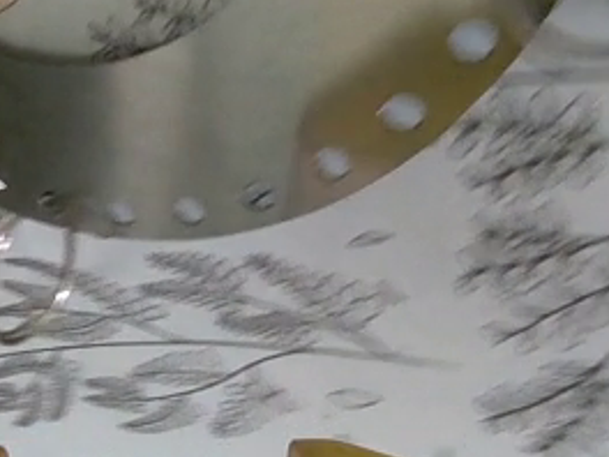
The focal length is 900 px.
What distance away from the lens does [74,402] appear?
0.513 ft

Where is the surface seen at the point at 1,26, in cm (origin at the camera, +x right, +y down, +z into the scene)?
(-4.2, -2.8, 12.0)

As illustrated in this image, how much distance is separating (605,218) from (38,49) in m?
0.074

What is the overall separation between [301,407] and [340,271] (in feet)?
0.087

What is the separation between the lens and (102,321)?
0.470 ft

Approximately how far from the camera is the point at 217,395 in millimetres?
143

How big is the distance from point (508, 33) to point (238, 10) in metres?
0.031

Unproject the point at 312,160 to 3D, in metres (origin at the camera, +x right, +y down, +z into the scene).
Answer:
(0.001, -0.009, 0.114)

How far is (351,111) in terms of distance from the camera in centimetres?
10.9

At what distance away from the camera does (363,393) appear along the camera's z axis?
13.2 centimetres

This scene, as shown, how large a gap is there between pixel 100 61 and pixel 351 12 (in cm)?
3.6

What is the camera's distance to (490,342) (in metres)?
0.120

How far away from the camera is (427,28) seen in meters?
0.101

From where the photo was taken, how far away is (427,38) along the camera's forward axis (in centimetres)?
10.2

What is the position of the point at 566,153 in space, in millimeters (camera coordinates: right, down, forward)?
(28, -8, 104)

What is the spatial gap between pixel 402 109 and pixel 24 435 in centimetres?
10.3

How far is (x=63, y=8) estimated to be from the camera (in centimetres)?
11.5

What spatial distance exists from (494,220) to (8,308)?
0.274 ft
